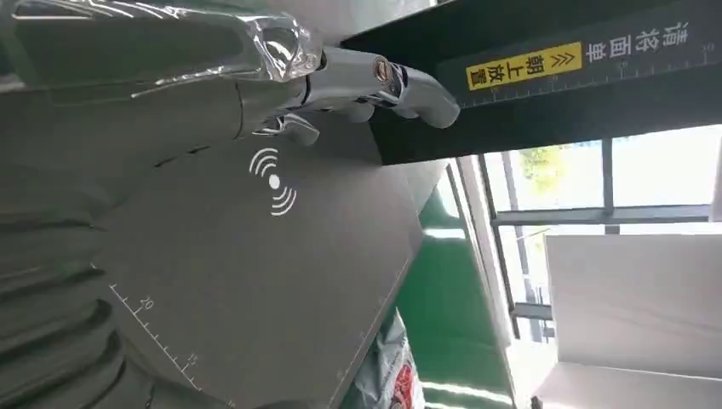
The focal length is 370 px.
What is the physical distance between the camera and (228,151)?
0.27m

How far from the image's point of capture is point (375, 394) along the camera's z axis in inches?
16.99

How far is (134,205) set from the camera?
0.666 ft

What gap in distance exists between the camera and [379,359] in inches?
17.76
